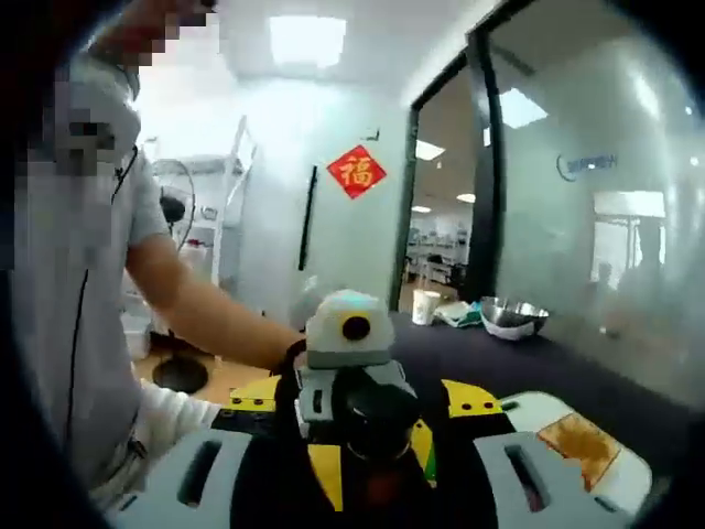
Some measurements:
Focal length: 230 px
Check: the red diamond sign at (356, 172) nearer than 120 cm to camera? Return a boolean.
false
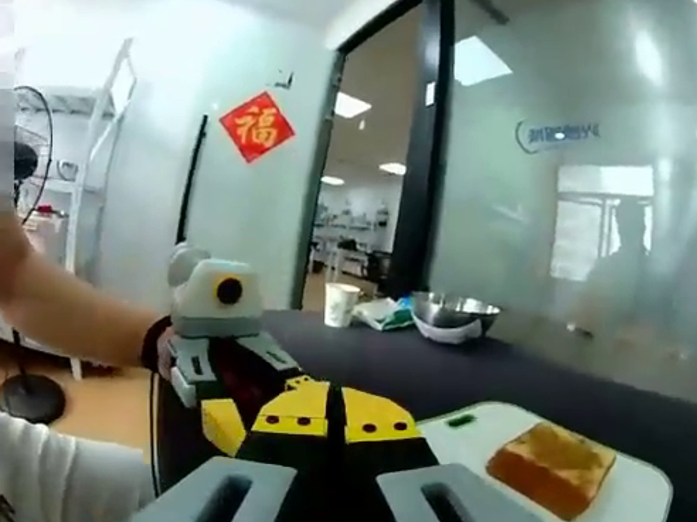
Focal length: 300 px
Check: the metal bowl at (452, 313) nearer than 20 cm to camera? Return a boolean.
false
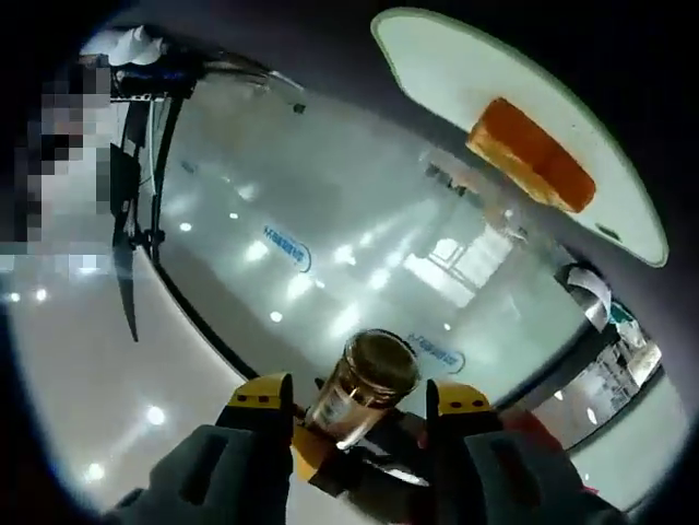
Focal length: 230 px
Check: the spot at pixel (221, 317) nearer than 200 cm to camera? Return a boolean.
true
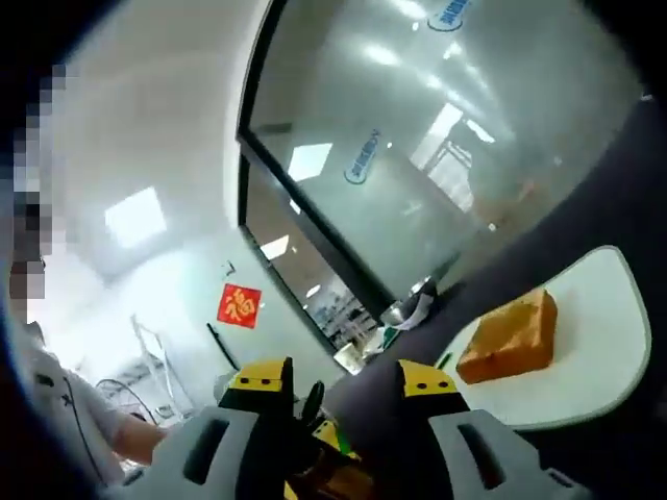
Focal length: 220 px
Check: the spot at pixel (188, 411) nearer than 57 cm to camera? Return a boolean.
false
